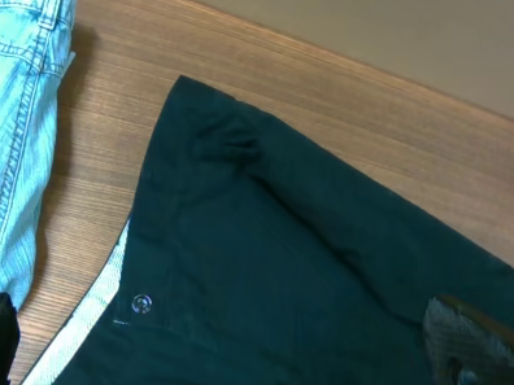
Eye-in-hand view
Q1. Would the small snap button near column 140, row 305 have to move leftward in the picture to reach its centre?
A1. no

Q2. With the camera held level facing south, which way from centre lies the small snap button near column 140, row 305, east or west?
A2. east

